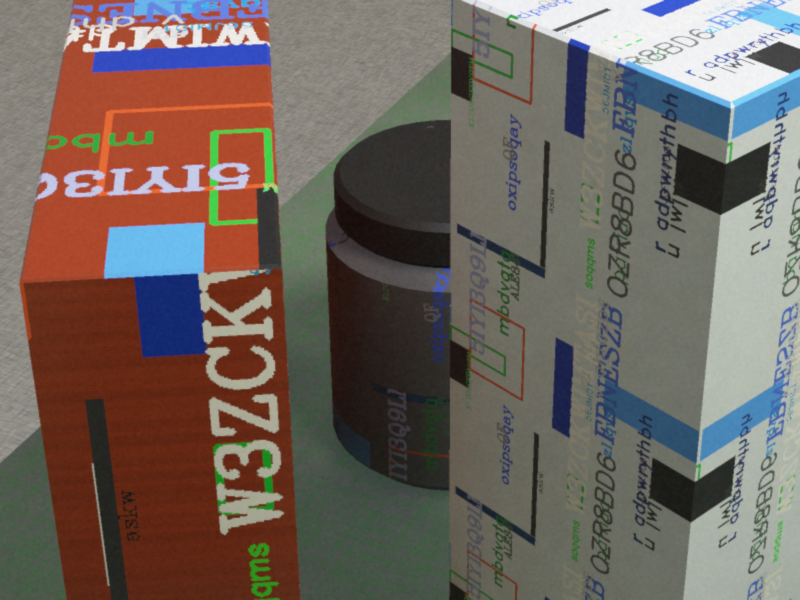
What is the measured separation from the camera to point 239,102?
421 millimetres

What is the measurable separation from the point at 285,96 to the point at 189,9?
1.79 meters

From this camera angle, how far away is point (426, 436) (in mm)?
531

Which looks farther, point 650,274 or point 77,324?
point 77,324

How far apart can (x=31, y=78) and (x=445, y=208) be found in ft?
6.18

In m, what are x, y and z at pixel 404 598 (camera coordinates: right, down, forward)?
(0.001, 0.087, 0.507)

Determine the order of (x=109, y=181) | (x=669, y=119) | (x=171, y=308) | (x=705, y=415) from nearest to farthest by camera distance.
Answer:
(x=669, y=119)
(x=705, y=415)
(x=171, y=308)
(x=109, y=181)

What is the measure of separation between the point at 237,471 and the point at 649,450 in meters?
0.09

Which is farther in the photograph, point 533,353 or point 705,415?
point 533,353

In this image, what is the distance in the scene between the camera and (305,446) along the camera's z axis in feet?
1.87

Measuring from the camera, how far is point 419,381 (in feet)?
1.71

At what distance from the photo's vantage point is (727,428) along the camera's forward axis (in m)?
0.34

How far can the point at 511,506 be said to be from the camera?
39.1 cm

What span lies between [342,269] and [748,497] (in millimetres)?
190

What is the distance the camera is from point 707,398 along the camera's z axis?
332mm

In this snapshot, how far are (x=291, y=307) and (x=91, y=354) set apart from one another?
279 mm

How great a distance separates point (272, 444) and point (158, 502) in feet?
0.10

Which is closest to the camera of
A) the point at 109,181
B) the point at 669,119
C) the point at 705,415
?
the point at 669,119

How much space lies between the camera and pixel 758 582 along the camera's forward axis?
0.38 metres

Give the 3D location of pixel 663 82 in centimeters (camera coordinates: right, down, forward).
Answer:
(4.6, -3.8, 30.8)

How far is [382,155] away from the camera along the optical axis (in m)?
0.53

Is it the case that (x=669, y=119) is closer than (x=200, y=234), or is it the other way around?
(x=669, y=119)

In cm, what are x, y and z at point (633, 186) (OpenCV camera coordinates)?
(4.3, -2.1, 32.4)
